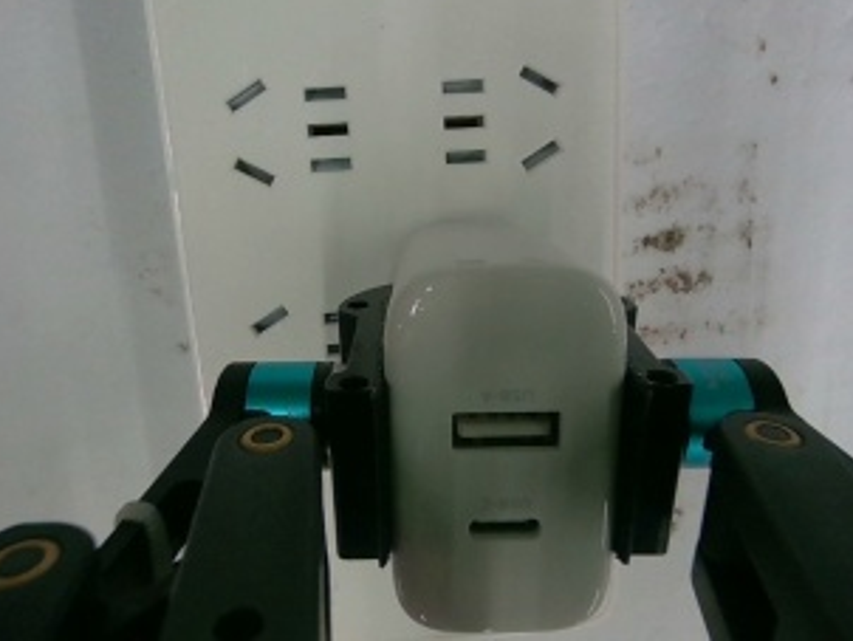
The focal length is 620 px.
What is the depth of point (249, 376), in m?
0.09
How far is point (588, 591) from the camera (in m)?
0.09
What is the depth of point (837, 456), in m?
0.07
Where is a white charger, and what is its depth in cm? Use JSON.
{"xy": [504, 323], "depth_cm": 7.7}
